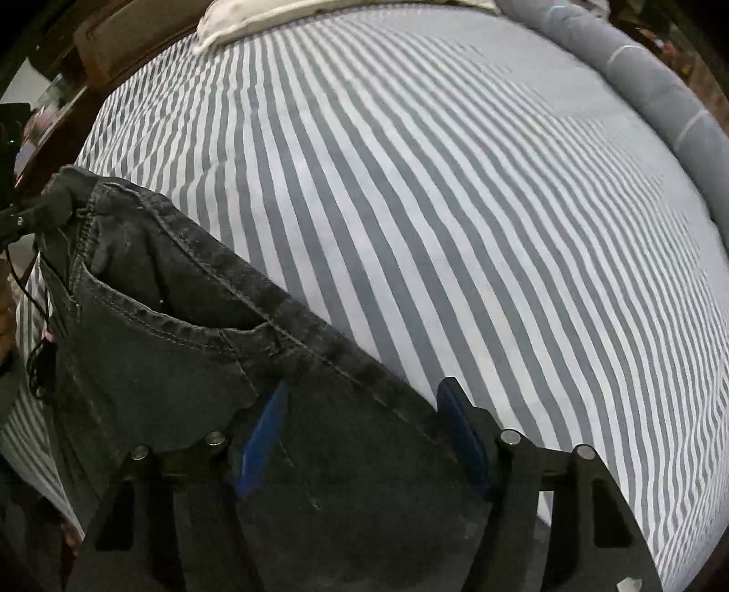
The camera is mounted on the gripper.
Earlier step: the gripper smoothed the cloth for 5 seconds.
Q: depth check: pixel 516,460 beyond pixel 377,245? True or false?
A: false
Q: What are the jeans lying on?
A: The jeans are lying on a striped bedsheet.
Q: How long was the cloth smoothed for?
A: 5 seconds
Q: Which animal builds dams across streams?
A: Beavers build dams across streams.
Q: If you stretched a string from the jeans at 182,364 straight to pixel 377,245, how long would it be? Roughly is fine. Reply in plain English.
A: The estimated distance from pixel 377,245 to the jeans at 182,364 is 14 centimetres.
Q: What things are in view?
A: Dark jeans, a striped sheet, gripper jaws, a grey bolster and a cream cushion
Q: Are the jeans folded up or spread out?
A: Spread out
